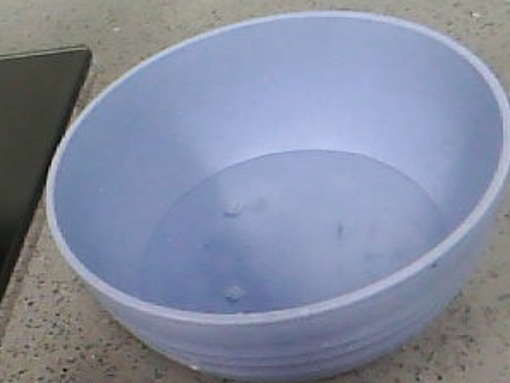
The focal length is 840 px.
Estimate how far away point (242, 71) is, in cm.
32.7
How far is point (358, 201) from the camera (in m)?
0.323
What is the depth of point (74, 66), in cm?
46.2
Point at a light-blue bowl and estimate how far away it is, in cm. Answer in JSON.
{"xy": [275, 196], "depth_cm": 33.5}
